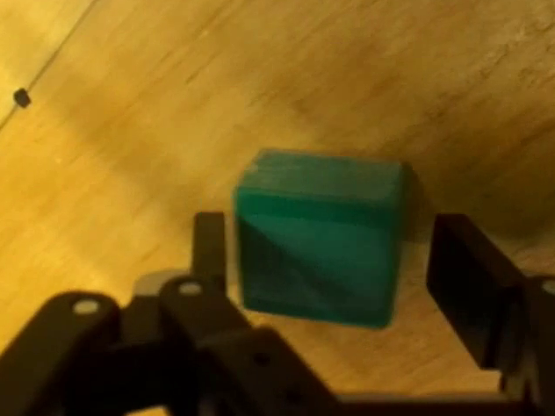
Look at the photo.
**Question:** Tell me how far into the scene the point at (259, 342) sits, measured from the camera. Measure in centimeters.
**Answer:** 9.8 centimeters.

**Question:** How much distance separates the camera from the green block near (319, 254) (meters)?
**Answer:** 0.156 meters.

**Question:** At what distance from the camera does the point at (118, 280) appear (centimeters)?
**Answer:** 22.1 centimeters.

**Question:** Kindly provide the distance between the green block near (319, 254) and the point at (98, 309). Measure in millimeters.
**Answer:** 61 millimeters.

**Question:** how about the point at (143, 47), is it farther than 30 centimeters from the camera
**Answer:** No.

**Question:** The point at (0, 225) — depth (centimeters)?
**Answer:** 21.9 centimeters.

